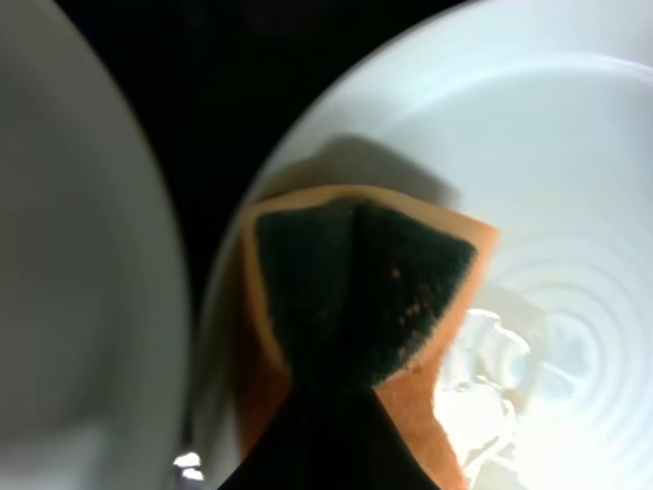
the orange-and-green sponge @ (353, 294) distance from the point at (550, 214) (mm):
63
3D distance between the point at (593, 264) and the point at (129, 256) (mm):
116
the point at (593, 264) depth value (mm):
116
farther from lens, the orange-and-green sponge @ (353, 294) or the point at (637, 104):
point at (637, 104)
the point at (550, 214) z distance from camera (mm):
113
camera depth of the point at (499, 71) (mm):
103
3D distance between the point at (102, 404) and the point at (499, 71) (mm):
119
depth of the point at (102, 404) (mm):
99
